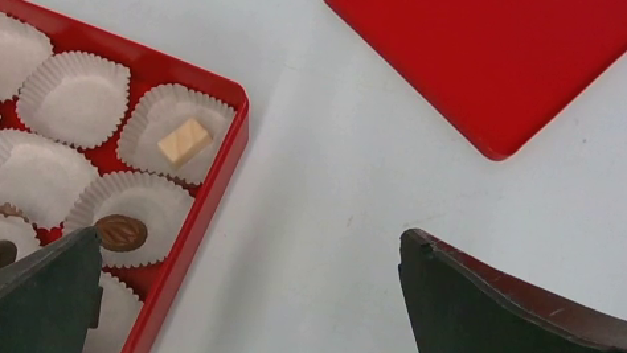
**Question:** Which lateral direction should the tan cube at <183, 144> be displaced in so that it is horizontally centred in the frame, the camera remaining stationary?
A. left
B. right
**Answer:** B

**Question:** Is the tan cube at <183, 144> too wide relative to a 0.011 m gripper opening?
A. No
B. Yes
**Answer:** B

